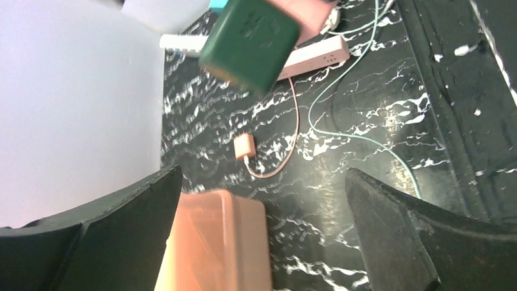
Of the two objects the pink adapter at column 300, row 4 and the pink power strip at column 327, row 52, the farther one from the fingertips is the pink power strip.
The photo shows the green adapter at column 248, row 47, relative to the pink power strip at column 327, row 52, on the left.
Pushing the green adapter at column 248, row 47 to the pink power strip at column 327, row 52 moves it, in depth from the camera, farther
